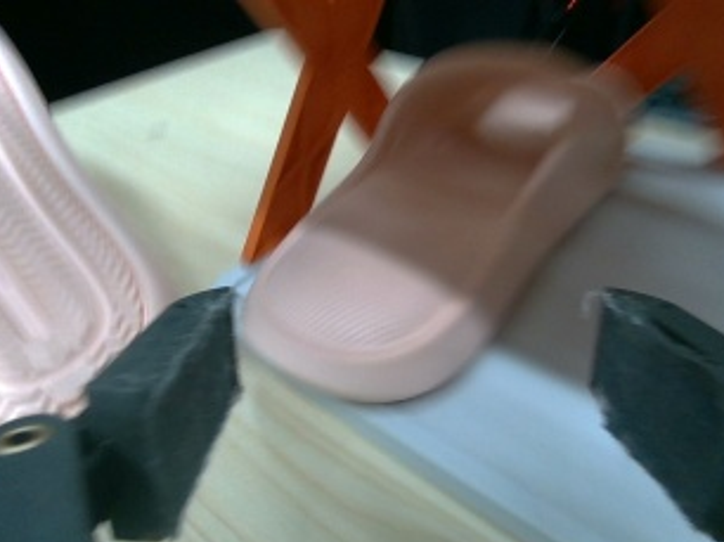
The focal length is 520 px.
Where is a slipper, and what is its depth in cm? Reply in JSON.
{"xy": [393, 278], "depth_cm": 18.1}
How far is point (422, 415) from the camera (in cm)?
17.5
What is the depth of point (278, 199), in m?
0.235
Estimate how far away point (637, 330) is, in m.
0.082
